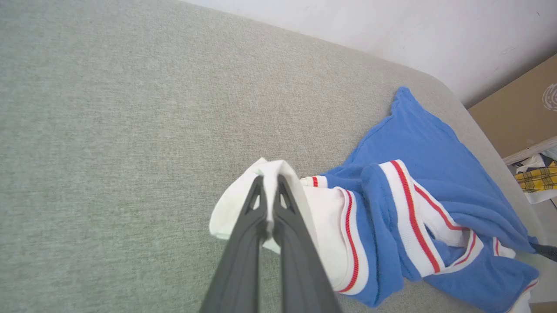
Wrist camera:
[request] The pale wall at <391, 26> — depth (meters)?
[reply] Somewhere near 0.525 m.
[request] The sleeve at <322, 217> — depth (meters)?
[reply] Somewhere near 0.155 m.
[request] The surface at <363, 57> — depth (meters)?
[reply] Somewhere near 0.404 m.
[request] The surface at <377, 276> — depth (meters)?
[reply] Somewhere near 0.154 m.
